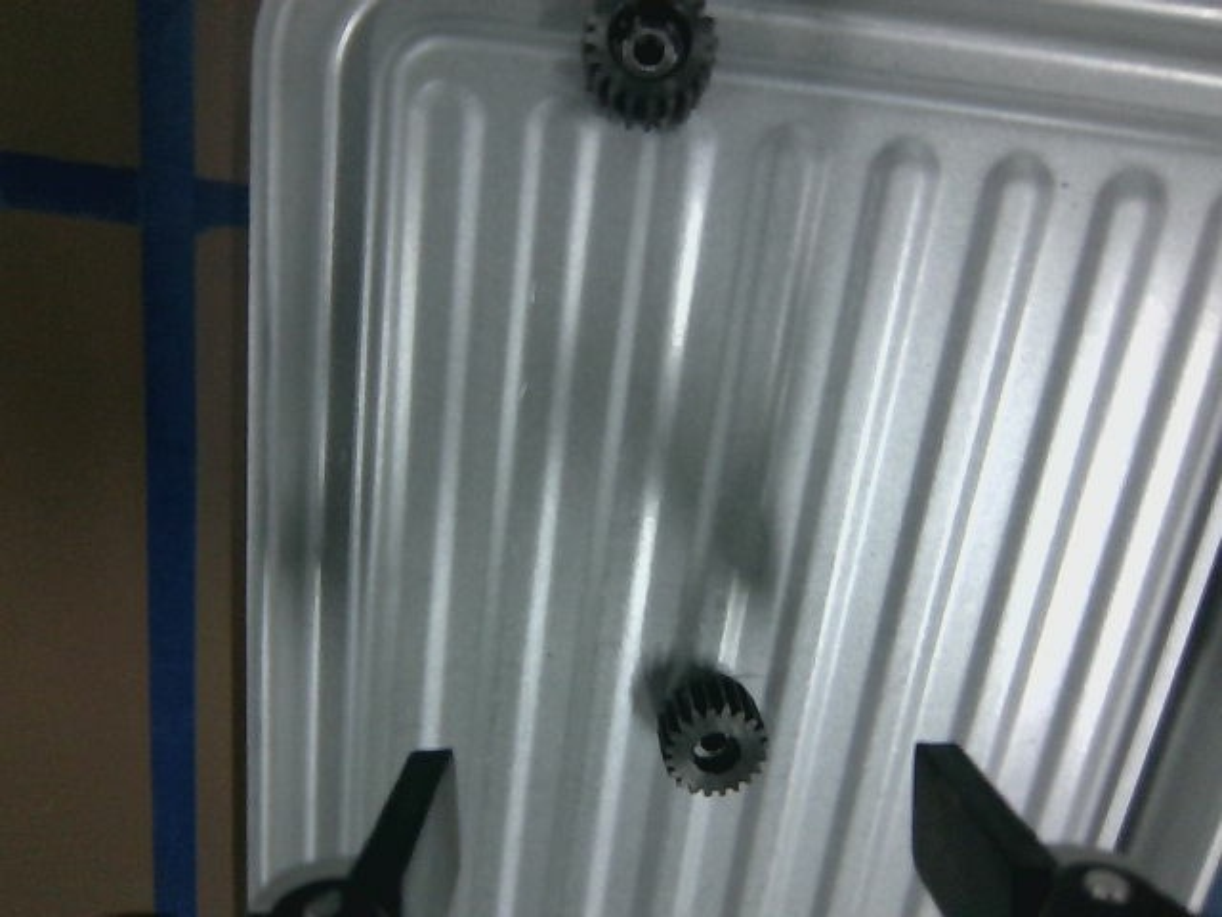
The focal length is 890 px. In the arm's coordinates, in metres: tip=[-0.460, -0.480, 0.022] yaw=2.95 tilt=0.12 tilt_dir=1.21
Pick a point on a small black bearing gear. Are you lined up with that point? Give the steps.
Small black bearing gear: at (646, 48)
Where the gripper would land: (676, 734)
Error right in the picture ≈ -0.004 m
Error up in the picture ≈ 0.125 m
Picture right, in the arm's axes = (cos(yaw), sin(yaw)) = (cos(2.95), sin(2.95)) = (-0.982, 0.190)
Picture up, in the arm's axes = (-sin(yaw), cos(yaw)) = (-0.190, -0.982)
Move = error right × picture right + error up × picture up = -0.004 × (-0.982, 0.190) + 0.125 × (-0.190, -0.982) = (-0.020, -0.124) m
Target = tip + move = (-0.460, -0.480) + (-0.020, -0.124) = (-0.480, -0.604) m
Distance to move = √((-0.020)² + (-0.124)²) = 0.126 m
Lined up (within 0.02 m)? 0.126 ≥ 0.02, so no
